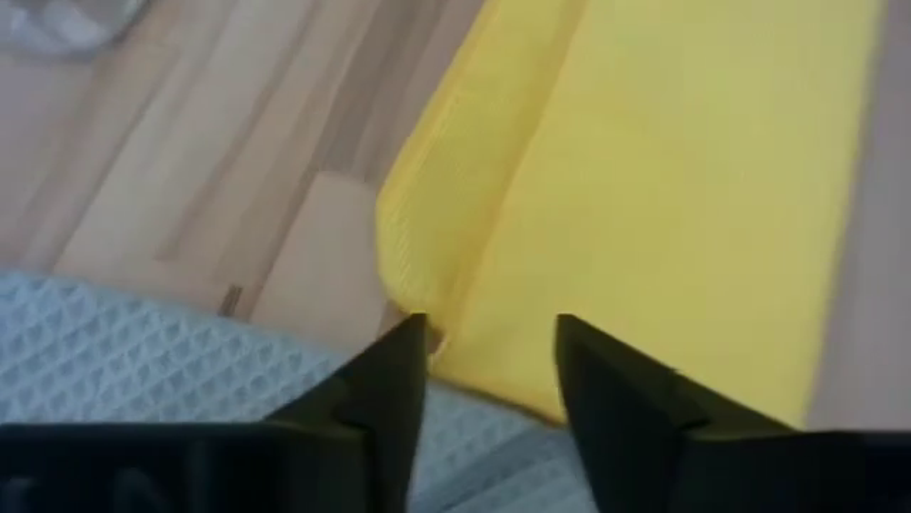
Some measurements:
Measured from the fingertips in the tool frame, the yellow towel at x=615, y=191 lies 49 mm right, 20 mm up and 78 mm forward.
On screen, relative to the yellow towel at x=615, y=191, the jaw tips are lower.
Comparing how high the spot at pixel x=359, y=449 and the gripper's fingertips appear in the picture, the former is lower.
